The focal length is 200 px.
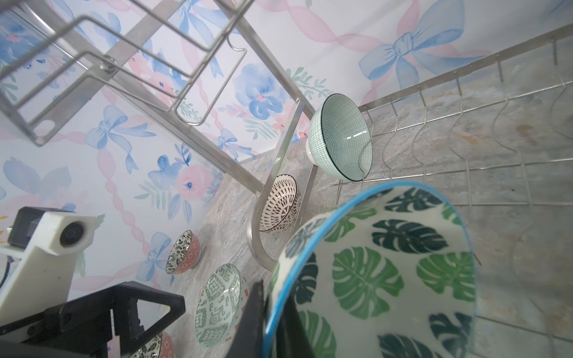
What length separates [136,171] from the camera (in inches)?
26.03

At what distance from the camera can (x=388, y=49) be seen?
33.9cm

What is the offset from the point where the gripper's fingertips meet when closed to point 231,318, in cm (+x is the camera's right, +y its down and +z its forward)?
(-7.0, 18.5, 26.8)

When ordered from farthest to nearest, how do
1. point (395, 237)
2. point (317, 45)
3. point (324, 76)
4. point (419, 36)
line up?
point (324, 76), point (317, 45), point (419, 36), point (395, 237)

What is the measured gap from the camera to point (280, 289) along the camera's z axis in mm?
65

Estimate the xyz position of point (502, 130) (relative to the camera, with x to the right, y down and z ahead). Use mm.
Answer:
(273, -54, 236)

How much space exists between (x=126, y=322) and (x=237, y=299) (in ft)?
0.69

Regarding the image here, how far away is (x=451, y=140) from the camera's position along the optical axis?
269 millimetres

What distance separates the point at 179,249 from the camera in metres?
0.61

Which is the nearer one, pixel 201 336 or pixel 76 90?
pixel 76 90

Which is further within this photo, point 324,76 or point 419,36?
point 324,76

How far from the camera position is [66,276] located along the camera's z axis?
18.5 cm

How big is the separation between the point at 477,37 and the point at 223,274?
545 millimetres

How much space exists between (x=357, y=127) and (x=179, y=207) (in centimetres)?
65.9

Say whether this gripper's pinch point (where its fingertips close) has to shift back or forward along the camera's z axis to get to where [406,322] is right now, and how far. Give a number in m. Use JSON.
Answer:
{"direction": "forward", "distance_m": 0.022}

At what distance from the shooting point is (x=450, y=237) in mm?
109

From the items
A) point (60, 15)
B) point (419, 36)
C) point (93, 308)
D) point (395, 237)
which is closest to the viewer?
point (395, 237)

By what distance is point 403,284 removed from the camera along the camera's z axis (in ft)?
0.39

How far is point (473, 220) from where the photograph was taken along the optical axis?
0.21 m

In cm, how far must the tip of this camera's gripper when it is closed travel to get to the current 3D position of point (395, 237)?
7.9

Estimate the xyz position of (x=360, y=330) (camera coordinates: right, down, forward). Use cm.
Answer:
(5.1, 8.2, 11.5)

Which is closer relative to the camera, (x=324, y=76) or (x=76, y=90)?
(x=76, y=90)

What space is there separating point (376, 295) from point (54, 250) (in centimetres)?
24.4

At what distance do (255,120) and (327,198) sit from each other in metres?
0.33

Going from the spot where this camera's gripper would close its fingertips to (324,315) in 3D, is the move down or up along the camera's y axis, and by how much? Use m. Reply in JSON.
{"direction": "down", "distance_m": 0.020}

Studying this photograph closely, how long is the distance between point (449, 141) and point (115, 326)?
0.45 m

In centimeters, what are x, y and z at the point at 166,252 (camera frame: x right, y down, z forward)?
(-35.7, 23.5, 68.7)
